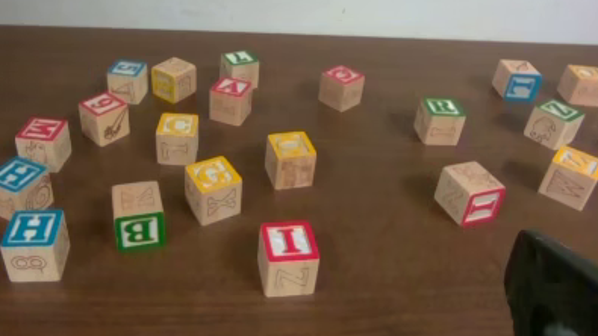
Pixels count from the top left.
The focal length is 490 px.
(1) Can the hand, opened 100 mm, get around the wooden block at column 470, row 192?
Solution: yes
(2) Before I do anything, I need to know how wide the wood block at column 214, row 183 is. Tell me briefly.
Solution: roughly 41 mm
